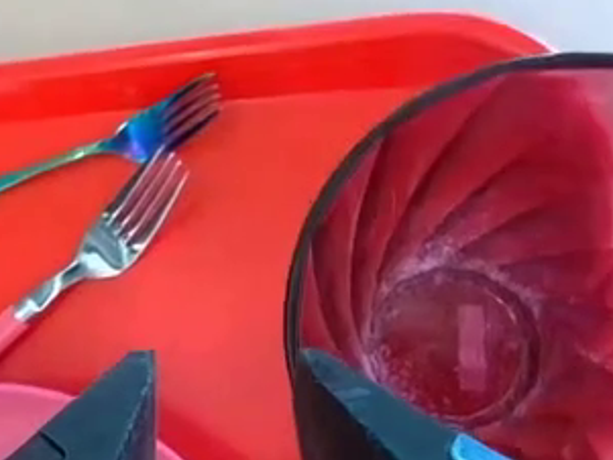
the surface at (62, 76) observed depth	28.6cm
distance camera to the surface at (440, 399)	17.7cm
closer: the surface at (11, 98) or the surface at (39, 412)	the surface at (39, 412)
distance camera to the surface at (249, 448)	26.8cm
